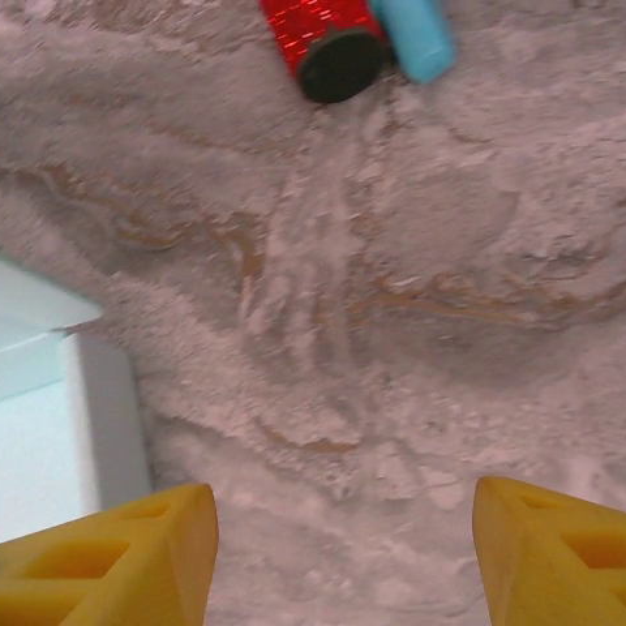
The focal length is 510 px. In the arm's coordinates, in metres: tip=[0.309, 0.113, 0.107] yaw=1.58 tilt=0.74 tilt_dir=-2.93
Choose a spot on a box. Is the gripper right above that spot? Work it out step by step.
Box: pixel (31, 436)
Where the gripper would land: (392, 484)
Error right in the image ≈ -0.145 m
Error up in the image ≈ 0.019 m
Image right, in the arm's axes = (cos(yaw), sin(yaw)) = (cos(1.58), sin(1.58)) = (-0.009, 1.000)
Image up, in the arm's axes = (-sin(yaw), cos(yaw)) = (-1.000, -0.009)
Move = error right × image right + error up × image up = -0.145 × (-0.009, 1.000) + 0.019 × (-1.000, -0.009) = (-0.018, -0.145) m
Goal = tip + move = (0.309, 0.113) + (-0.018, -0.145) = (0.291, -0.032) m
Distance to move = √((-0.018)² + (-0.145)²) = 0.146 m
Lined up (within 0.02 m)? 0.146 ≥ 0.02, so no
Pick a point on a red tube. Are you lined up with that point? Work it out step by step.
Red tube: pixel (330, 39)
Where the gripper would land: (392, 484)
Error right in the image ≈ -0.012 m
Error up in the image ≈ 0.155 m
Image right, in the arm's axes = (cos(yaw), sin(yaw)) = (cos(1.58), sin(1.58)) = (-0.009, 1.000)
Image up, in the arm's axes = (-sin(yaw), cos(yaw)) = (-1.000, -0.009)
Move = error right × image right + error up × image up = -0.012 × (-0.009, 1.000) + 0.155 × (-1.000, -0.009) = (-0.155, -0.013) m
Goal = tip + move = (0.309, 0.113) + (-0.155, -0.013) = (0.154, 0.100) m
Distance to move = √((-0.155)² + (-0.013)²) = 0.156 m
Lined up (within 0.02 m)? 0.156 ≥ 0.02, so no
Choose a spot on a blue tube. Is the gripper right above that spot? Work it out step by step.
Blue tube: pixel (417, 29)
Where the gripper would land: (392, 484)
Error right in the image ≈ 0.021 m
Error up in the image ≈ 0.166 m
Image right, in the arm's axes = (cos(yaw), sin(yaw)) = (cos(1.58), sin(1.58)) = (-0.009, 1.000)
Image up, in the arm's axes = (-sin(yaw), cos(yaw)) = (-1.000, -0.009)
Move = error right × image right + error up × image up = 0.021 × (-0.009, 1.000) + 0.166 × (-1.000, -0.009) = (-0.166, 0.020) m
Goal = tip + move = (0.309, 0.113) + (-0.166, 0.020) = (0.143, 0.133) m
Distance to move = √((-0.166)² + 0.020²) = 0.167 m
Lined up (within 0.02 m)? 0.167 ≥ 0.02, so no
